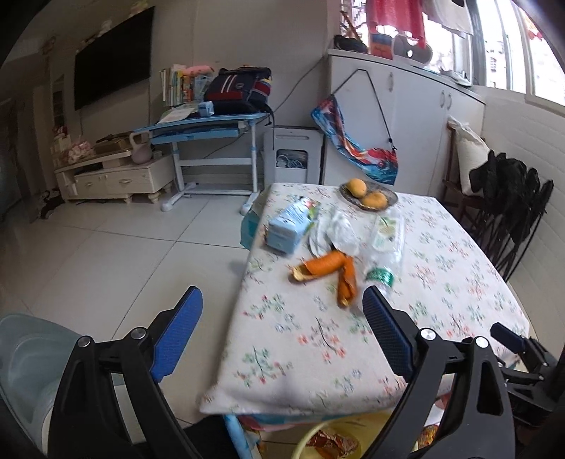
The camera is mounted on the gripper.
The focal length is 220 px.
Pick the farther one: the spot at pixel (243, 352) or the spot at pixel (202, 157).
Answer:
The spot at pixel (202, 157).
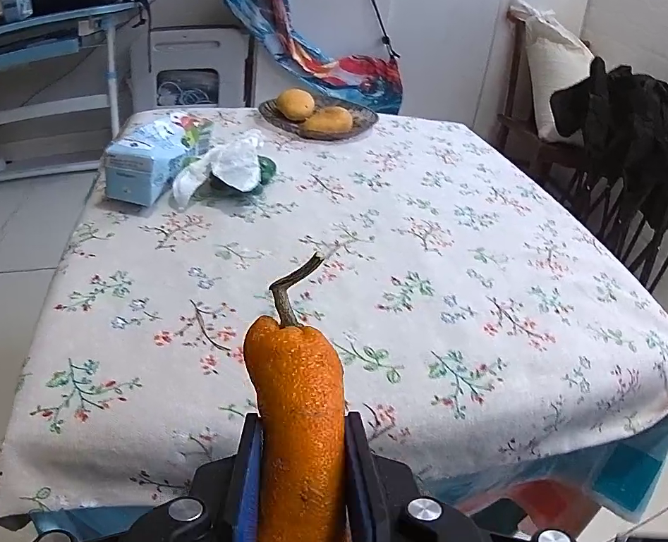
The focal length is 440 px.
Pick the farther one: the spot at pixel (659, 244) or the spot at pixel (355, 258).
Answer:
The spot at pixel (659, 244).
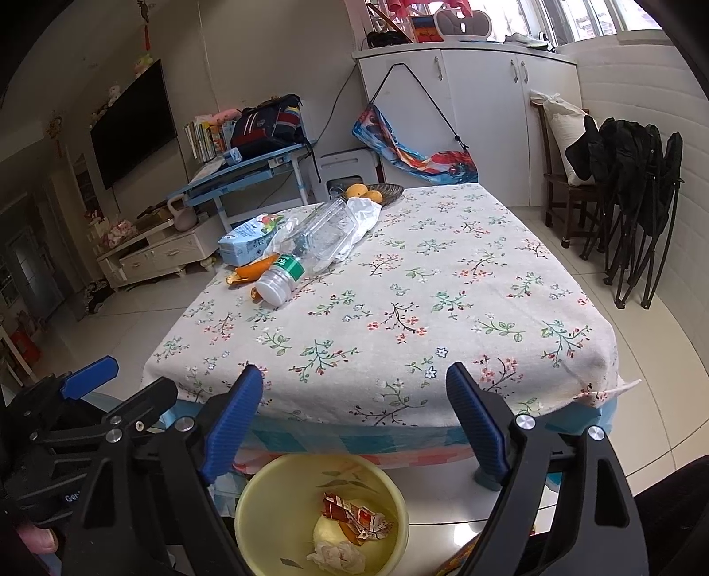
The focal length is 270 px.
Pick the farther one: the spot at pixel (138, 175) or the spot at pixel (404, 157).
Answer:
The spot at pixel (138, 175).
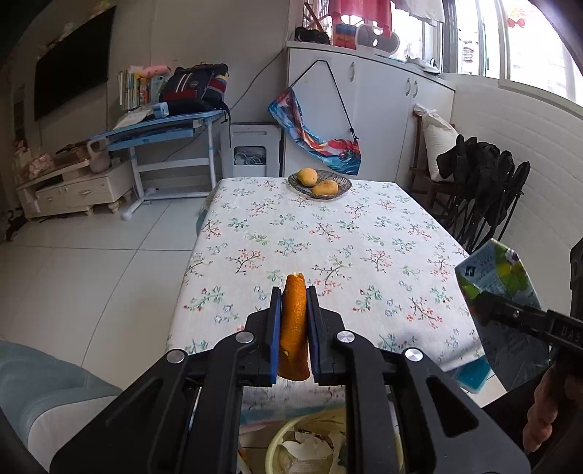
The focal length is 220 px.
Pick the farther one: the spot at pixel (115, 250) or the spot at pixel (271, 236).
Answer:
The spot at pixel (115, 250).
